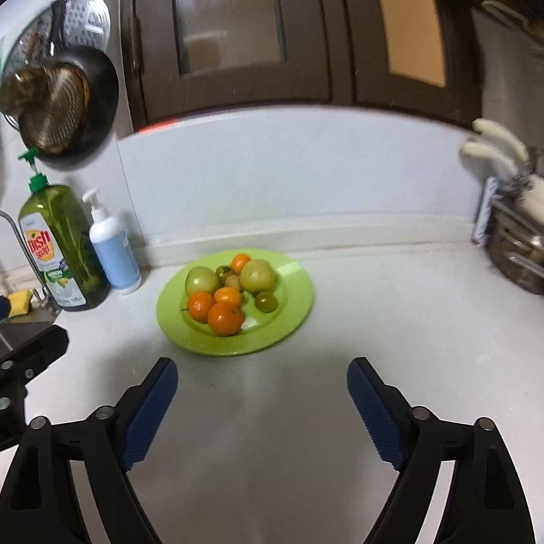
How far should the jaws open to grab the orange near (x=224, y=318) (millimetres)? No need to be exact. roughly 41 mm
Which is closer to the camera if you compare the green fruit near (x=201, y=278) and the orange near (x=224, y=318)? the orange
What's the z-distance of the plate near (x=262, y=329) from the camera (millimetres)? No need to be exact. roughly 310 mm
